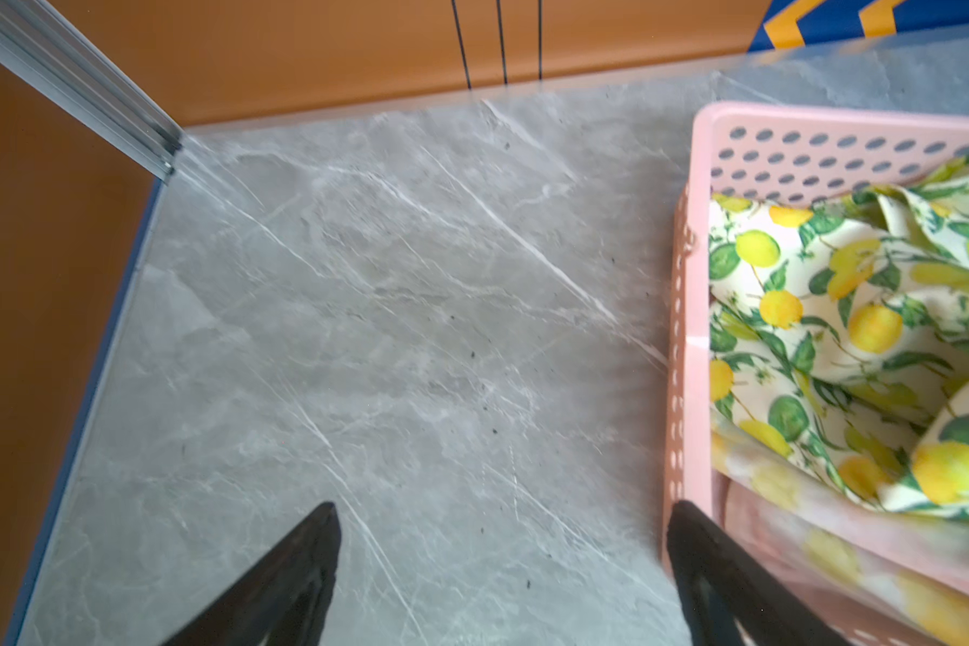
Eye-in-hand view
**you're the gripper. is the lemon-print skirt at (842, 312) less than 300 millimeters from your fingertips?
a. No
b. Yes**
b.

